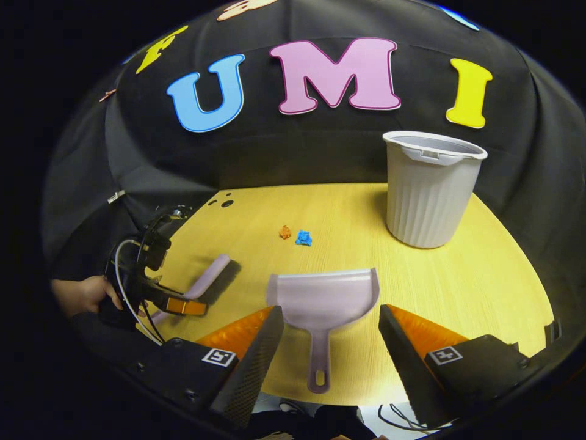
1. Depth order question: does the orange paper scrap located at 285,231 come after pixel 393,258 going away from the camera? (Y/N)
Y
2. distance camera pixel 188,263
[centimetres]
47.7
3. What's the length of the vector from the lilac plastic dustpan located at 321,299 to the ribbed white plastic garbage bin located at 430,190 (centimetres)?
29.6
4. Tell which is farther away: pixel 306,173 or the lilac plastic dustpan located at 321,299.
pixel 306,173
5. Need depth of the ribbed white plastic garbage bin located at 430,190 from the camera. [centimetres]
27.7
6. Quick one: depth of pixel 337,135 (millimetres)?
555
